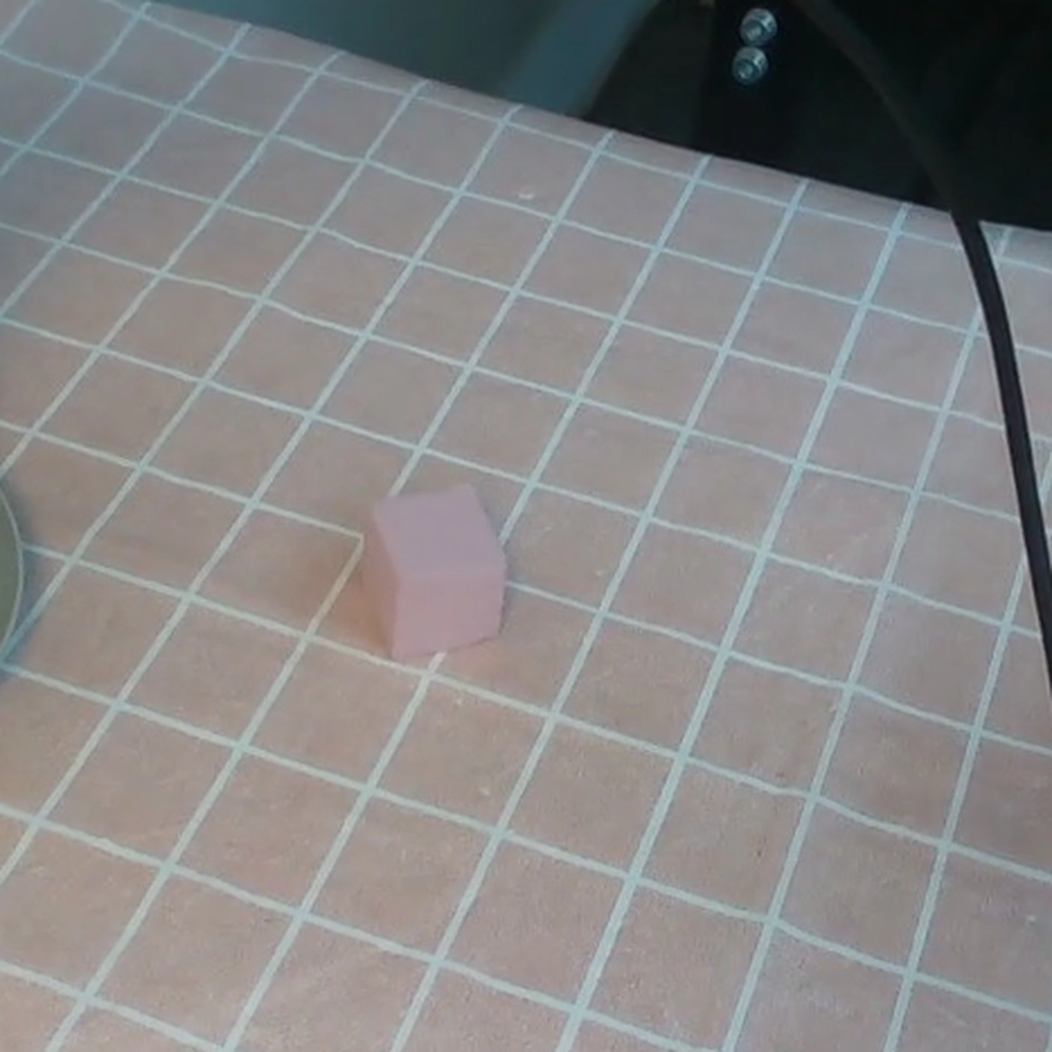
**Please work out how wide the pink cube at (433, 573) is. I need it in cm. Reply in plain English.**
To fit around the pink cube at (433, 573), the fingers should spread 4.4 cm.

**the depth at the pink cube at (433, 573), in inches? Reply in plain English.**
The camera sees the pink cube at (433, 573) at a depth of 24.5 in.

